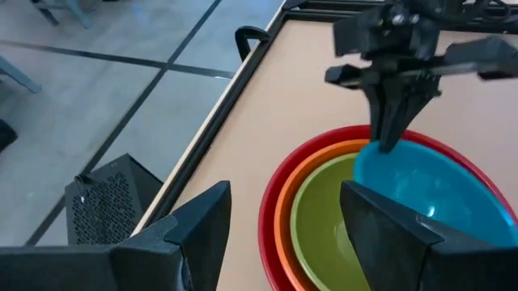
In this photo, the way the green bowl at [326, 255] must go, left or right, to reach the blue bowl at [413, 175] is right.
In image terms, the vertical direction the orange bowl at [350, 146] must move to reach the green bowl at [326, 255] is down.
Best lateral move for the gripper to clear the orange bowl at [350, 146]: left.
For the blue bowl at [413, 175] versus the green bowl at [326, 255] in the camera frame, the vertical direction is up.
